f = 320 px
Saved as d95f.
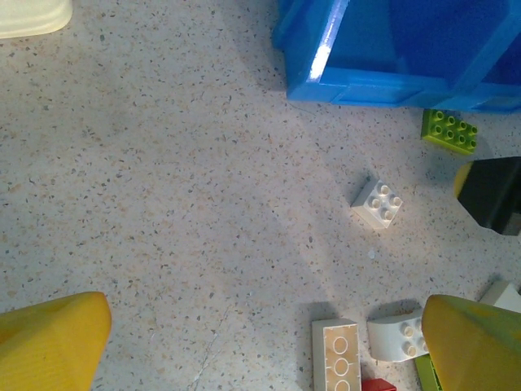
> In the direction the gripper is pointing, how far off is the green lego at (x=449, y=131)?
approx. 25.7 cm
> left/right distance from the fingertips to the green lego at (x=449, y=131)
right by 19.1 cm
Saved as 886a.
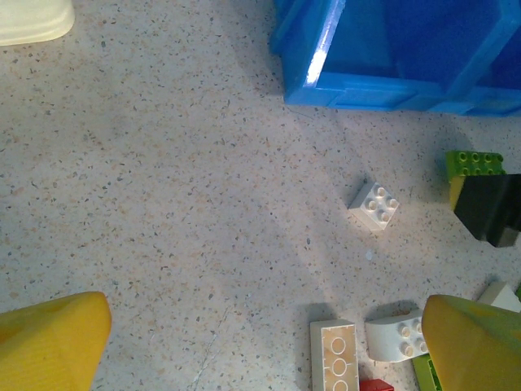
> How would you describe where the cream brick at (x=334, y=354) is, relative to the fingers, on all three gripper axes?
right by 5.5 cm, down by 15.1 cm and forward by 9.7 cm
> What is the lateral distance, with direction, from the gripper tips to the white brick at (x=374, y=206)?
right by 9.6 cm
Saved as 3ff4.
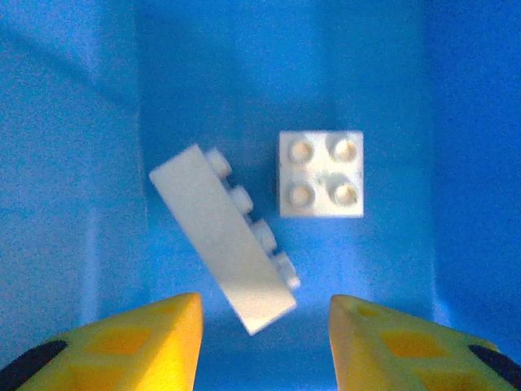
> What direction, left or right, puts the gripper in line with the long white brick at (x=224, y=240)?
left
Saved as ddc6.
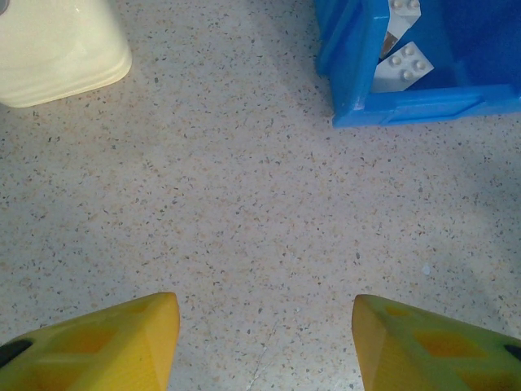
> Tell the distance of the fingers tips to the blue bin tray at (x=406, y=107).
approx. 20.9 cm
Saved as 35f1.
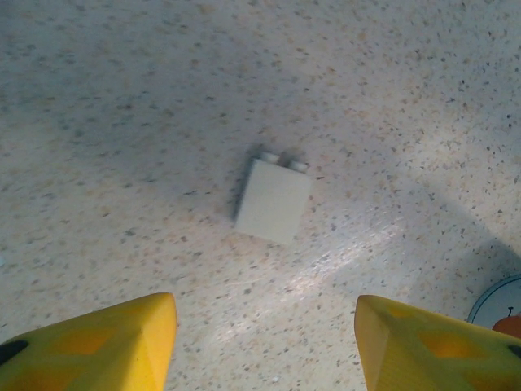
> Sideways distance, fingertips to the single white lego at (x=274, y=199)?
right by 0.5 cm
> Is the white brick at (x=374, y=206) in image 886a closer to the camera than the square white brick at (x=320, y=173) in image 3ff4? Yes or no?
no
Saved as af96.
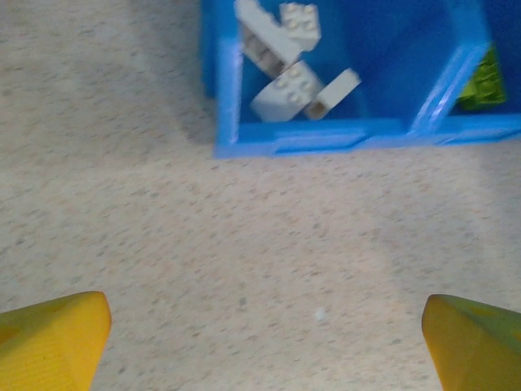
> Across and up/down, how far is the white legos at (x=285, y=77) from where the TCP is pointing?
right by 1.5 cm and up by 4.1 cm
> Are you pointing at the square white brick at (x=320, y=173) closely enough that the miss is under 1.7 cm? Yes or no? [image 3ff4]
no
